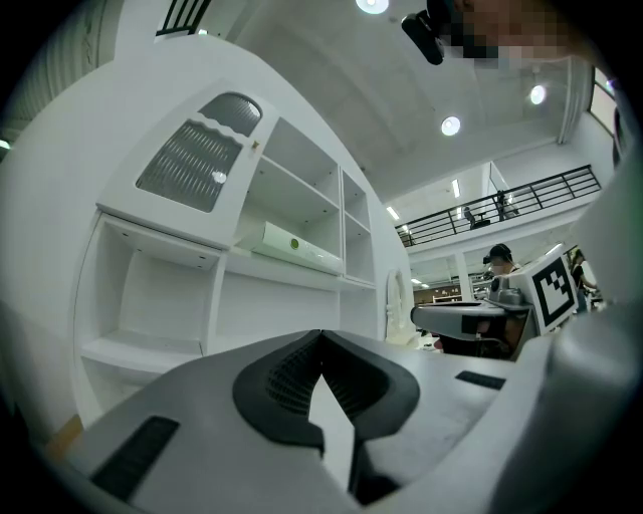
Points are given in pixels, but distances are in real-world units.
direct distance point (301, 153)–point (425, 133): 218.8in
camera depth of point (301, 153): 27.2in
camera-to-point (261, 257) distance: 14.2in
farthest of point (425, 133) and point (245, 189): Point (425, 133)
